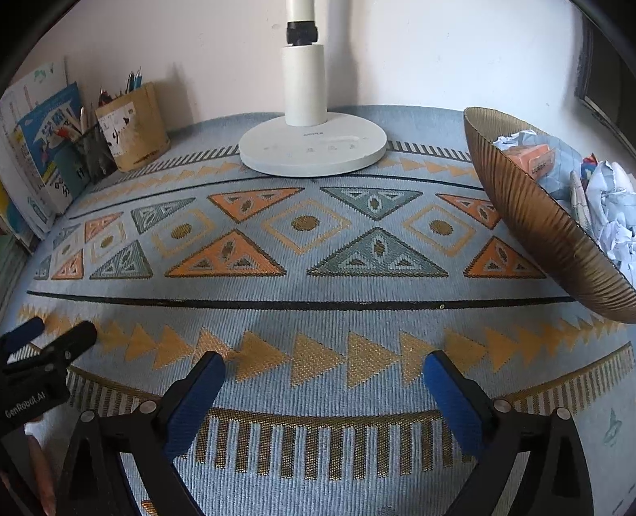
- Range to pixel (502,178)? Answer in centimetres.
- 11.6 cm
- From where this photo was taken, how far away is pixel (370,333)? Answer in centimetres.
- 12.0 cm
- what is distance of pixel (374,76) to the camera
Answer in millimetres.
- 272 mm
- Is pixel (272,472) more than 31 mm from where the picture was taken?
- yes
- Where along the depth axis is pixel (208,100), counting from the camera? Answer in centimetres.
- 30.6 cm
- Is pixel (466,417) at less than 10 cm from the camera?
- yes
